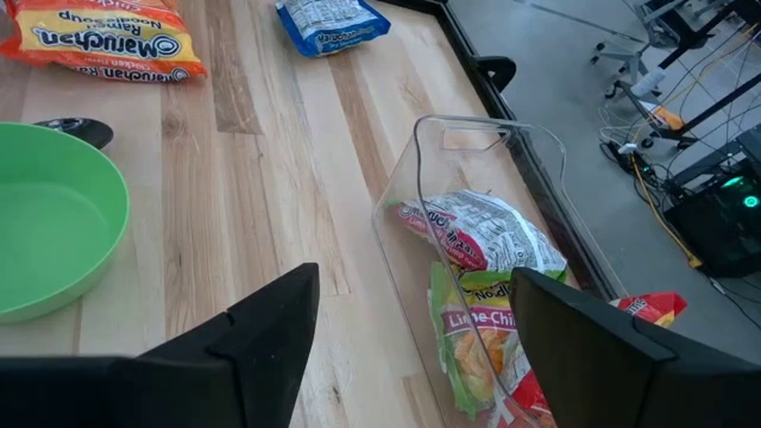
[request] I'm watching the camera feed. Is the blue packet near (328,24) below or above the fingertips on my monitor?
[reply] Above.
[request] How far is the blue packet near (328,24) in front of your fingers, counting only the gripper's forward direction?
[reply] Approximately 38.4 cm.
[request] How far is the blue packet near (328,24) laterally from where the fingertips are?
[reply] 6.9 cm left.
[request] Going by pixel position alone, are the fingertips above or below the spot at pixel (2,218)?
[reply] Below.
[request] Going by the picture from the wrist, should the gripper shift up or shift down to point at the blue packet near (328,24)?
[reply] Up.
